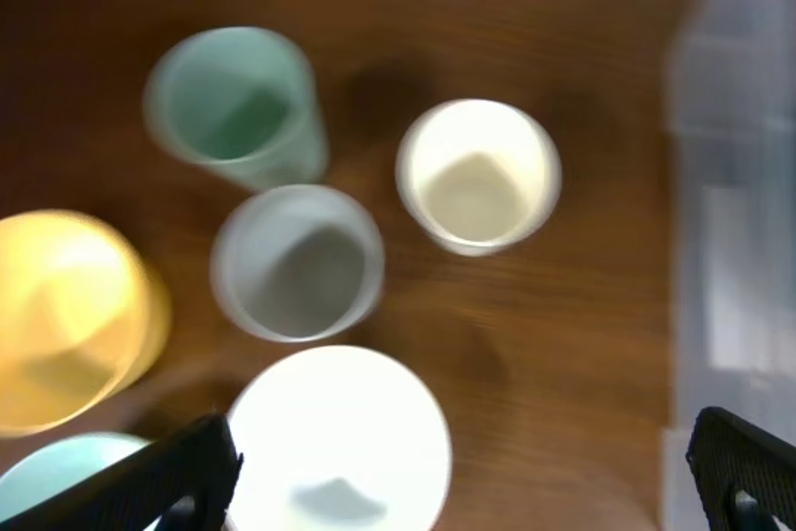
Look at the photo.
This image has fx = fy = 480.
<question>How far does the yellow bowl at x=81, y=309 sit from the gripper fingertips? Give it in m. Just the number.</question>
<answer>0.320</answer>
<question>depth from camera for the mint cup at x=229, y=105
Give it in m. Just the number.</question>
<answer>0.293</answer>
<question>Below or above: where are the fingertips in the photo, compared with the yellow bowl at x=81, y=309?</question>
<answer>Below.</answer>
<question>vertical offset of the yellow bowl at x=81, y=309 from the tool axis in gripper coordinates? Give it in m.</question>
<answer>down by 0.084</answer>
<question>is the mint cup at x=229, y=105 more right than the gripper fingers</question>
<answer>No.</answer>
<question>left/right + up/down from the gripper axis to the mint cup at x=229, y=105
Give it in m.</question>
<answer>left by 0.147, up by 0.033</answer>
